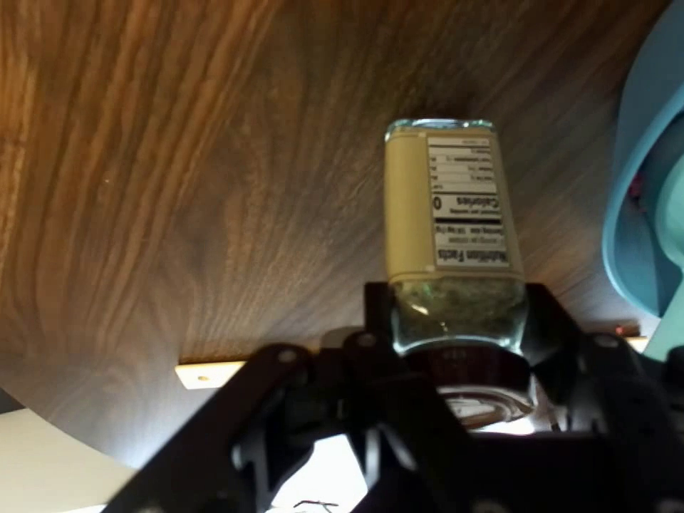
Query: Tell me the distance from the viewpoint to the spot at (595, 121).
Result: 0.211 m
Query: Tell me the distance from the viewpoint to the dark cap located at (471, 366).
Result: 0.141 m
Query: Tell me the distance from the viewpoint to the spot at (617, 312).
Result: 0.323 m
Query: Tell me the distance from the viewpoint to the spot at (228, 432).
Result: 0.093 m
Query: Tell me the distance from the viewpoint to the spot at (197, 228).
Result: 0.249 m
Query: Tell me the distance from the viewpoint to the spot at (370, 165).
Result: 0.224 m
